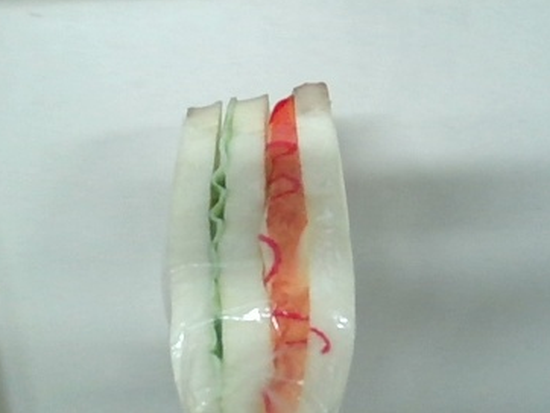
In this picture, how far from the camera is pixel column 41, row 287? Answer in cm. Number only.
28.1
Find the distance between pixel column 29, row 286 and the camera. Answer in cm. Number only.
28.1
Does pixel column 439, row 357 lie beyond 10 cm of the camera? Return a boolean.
true
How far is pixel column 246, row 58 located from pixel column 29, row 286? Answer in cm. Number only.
14.6
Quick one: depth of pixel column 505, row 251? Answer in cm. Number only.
27.0
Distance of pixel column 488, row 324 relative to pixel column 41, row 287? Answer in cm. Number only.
21.5
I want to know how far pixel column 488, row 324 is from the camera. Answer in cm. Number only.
27.9
